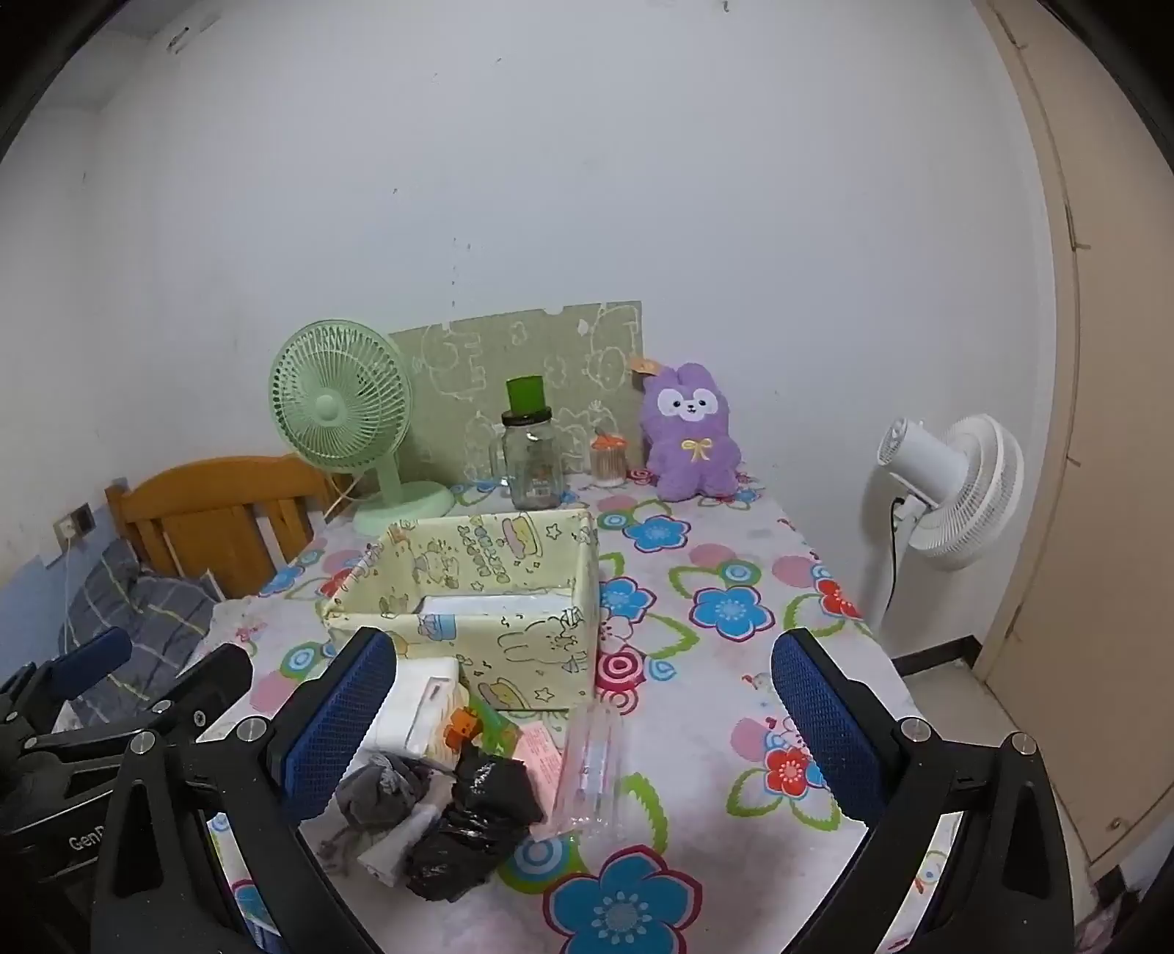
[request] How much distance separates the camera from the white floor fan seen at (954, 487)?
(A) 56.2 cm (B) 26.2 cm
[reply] A
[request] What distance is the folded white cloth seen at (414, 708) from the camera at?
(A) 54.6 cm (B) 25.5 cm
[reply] B
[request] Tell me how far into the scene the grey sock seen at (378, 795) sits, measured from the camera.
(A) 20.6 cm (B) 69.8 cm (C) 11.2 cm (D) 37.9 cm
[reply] A
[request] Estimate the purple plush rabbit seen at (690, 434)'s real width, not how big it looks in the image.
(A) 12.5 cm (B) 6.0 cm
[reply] A
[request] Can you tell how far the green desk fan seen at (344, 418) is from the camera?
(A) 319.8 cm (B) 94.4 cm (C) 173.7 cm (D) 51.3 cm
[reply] D
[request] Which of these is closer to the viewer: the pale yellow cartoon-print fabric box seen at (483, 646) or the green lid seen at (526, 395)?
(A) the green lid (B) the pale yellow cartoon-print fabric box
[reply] B
